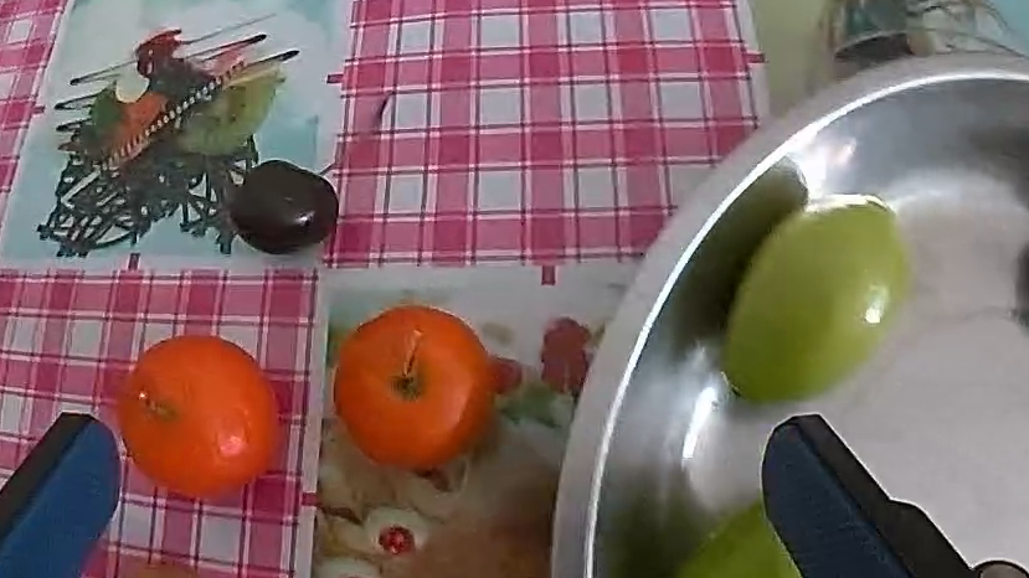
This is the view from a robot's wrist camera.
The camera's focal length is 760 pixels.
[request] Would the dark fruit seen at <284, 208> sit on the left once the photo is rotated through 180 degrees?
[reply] no
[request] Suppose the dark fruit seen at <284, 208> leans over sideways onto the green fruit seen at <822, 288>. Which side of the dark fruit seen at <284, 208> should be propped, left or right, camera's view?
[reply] right
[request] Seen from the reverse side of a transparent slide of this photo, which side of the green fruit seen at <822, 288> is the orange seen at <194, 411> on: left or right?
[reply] right
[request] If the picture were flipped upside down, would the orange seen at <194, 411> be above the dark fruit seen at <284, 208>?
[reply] yes
